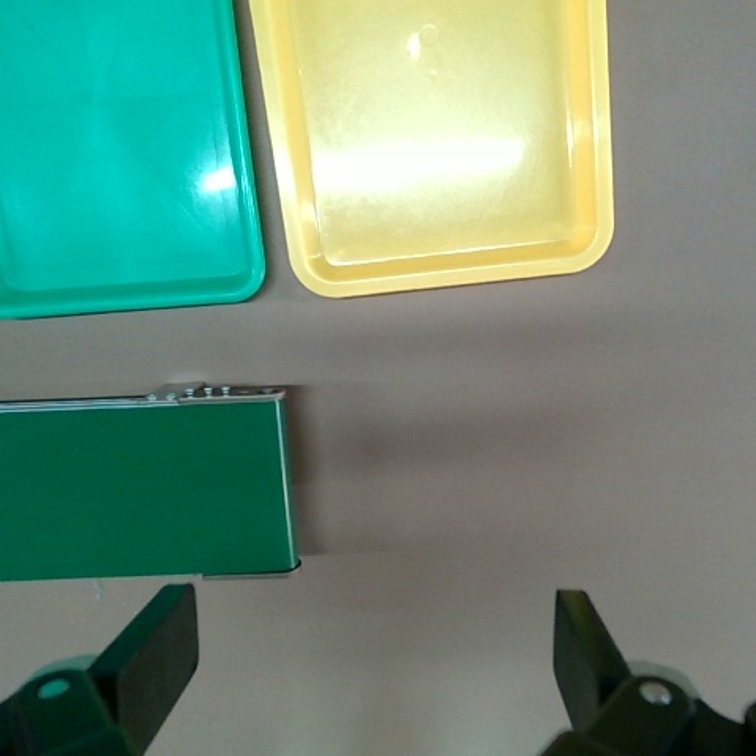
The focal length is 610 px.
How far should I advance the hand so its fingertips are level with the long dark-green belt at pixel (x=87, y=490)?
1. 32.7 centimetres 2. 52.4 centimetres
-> 1
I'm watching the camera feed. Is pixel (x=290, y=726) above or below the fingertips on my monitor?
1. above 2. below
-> 2
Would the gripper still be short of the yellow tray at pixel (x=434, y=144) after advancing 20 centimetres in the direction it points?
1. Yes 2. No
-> 1
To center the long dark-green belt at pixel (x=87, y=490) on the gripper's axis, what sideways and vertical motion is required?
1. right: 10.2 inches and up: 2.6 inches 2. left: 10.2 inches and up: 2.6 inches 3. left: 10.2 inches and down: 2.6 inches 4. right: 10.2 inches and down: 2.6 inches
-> 3
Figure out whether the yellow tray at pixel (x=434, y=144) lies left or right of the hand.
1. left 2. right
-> 2
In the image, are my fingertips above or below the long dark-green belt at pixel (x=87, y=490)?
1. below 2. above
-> 1
